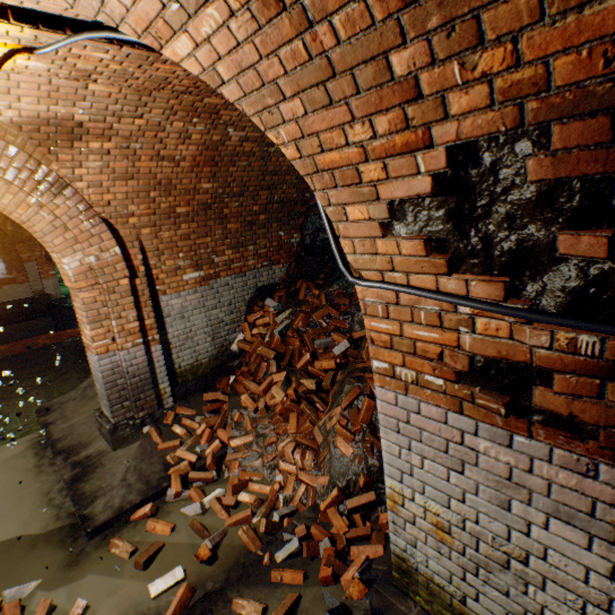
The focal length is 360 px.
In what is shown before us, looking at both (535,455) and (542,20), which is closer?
(542,20)

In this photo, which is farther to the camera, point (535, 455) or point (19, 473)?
point (19, 473)

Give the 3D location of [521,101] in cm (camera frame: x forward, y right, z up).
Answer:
(113, 67, 65)

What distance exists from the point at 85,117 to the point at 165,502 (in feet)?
15.2

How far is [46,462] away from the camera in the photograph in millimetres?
5647

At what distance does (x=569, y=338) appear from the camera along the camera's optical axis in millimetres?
1376

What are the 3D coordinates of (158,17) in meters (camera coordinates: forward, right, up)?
(1.61, -0.68, 1.32)

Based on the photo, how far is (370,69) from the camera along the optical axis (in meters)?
1.33

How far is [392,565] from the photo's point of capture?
8.61 feet

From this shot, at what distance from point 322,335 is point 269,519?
2.71 metres

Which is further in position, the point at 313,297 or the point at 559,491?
the point at 313,297

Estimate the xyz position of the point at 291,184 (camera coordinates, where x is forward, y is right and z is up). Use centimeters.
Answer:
(686, -32, 235)

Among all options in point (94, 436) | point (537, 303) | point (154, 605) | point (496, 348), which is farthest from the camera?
point (94, 436)

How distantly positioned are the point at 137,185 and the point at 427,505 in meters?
5.03

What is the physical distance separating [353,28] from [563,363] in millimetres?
1463

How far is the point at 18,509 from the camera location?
4739 mm

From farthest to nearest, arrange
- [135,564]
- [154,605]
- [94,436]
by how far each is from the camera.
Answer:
[94,436], [135,564], [154,605]

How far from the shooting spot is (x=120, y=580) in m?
3.65

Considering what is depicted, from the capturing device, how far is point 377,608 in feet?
8.80

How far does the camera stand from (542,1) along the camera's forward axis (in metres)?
0.95

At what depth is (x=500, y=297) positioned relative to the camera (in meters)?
1.49

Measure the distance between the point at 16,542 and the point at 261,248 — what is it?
5.41m

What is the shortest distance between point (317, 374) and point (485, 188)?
4505mm
